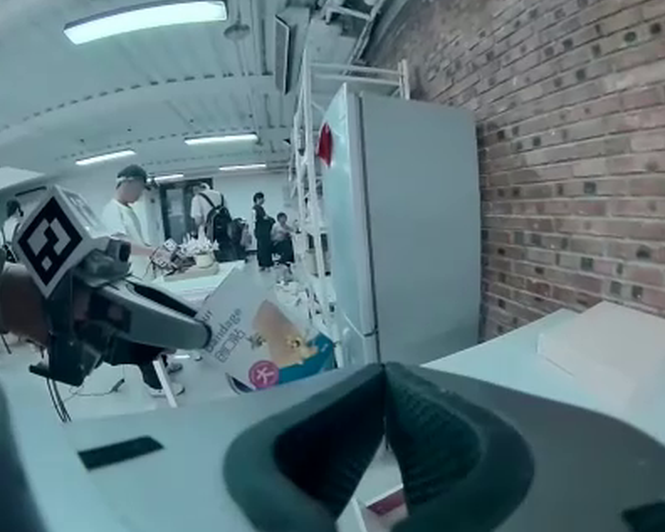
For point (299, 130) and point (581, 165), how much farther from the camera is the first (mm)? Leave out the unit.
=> 1451
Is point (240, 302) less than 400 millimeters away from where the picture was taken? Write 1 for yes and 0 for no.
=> 1
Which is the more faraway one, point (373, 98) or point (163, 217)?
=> point (163, 217)
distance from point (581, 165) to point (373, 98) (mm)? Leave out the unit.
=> 693
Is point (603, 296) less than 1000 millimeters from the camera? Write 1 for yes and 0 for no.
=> 1
